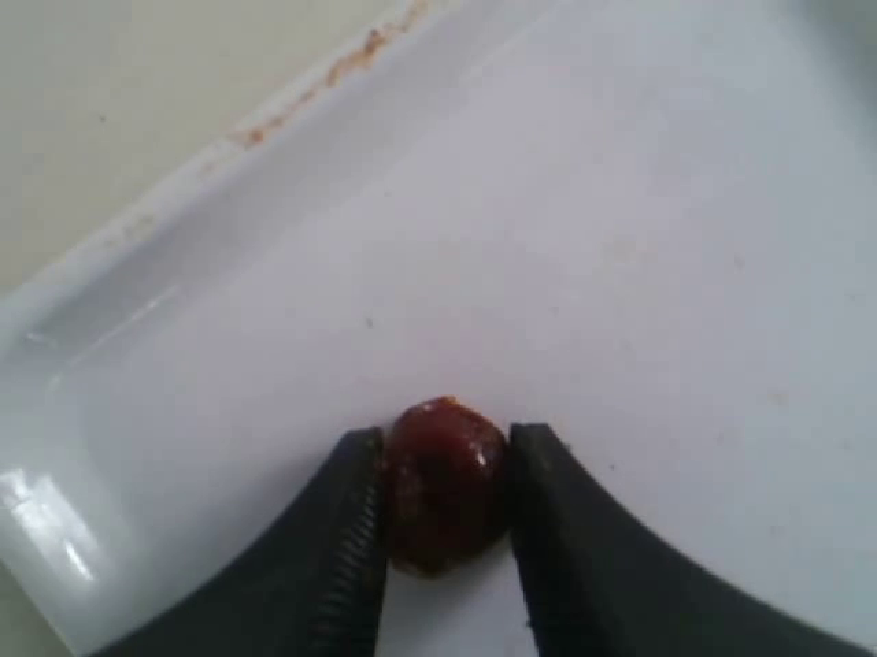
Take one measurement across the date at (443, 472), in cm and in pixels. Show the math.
Physical size ≈ 2.9 cm
Edge pixels: (443, 397), (445, 571)
Size in the image = √((445 − 443)² + (571 − 397)²) = 174 px
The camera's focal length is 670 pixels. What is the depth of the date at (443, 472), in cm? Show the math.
Depth = focal length × physical size ÷ size in the image = 670 × 2.9 ÷ 174 = 11.2 cm
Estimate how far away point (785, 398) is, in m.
0.124
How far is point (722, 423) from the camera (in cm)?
12.4
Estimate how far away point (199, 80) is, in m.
0.125
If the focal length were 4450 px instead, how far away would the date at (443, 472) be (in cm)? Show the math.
Depth = focal length × physical size ÷ size in the image = 4450 × 2.9 ÷ 174 = 74.2 cm
